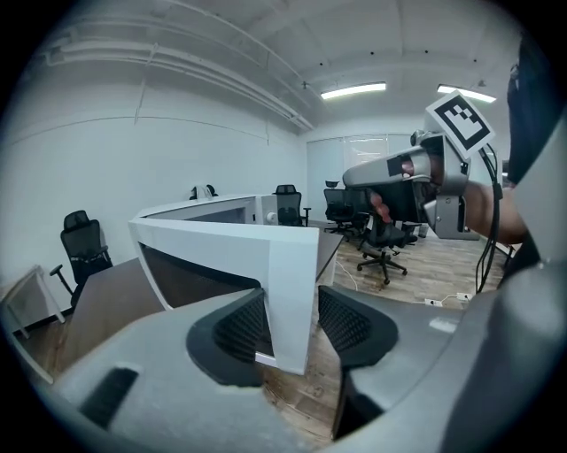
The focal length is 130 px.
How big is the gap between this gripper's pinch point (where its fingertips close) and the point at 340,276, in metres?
1.62

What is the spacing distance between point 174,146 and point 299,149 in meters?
3.27

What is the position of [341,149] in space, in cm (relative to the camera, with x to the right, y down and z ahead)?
(141.8, -194.5, 305.0)

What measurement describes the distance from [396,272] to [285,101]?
13.614ft

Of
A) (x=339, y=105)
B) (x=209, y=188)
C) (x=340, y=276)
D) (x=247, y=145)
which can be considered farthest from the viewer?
(x=339, y=105)

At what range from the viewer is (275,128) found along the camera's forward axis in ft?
9.23

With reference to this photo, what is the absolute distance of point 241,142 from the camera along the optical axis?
217.5 centimetres

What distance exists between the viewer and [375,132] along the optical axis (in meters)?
2.46

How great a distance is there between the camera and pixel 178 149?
54.18 inches

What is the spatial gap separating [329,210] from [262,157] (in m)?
1.81

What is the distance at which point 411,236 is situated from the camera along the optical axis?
1.10 metres

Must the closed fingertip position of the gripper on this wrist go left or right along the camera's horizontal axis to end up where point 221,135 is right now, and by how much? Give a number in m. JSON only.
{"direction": "left", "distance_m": 1.075}

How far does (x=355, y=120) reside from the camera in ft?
8.61

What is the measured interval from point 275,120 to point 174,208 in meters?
3.58

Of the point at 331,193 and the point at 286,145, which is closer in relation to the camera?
the point at 331,193

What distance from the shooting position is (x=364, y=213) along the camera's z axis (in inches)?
84.78

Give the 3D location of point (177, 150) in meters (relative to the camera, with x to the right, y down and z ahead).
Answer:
(-1.468, -1.007, 1.375)

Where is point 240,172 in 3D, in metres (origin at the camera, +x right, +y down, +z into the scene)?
(-0.835, -0.953, 2.276)

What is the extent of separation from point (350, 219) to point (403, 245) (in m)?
1.24

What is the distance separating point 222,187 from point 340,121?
331.0cm

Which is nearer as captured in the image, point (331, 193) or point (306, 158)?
point (331, 193)

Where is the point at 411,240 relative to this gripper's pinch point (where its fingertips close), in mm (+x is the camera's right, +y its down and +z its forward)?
(1319, 107, 1004)

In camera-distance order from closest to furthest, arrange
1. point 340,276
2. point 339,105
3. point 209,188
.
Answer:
point 340,276, point 209,188, point 339,105

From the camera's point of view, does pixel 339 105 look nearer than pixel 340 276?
No

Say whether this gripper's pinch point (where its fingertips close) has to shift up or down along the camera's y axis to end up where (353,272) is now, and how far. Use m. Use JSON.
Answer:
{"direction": "down", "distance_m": 0.544}

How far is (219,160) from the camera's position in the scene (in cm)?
190.9

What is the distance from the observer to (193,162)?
5.215 feet
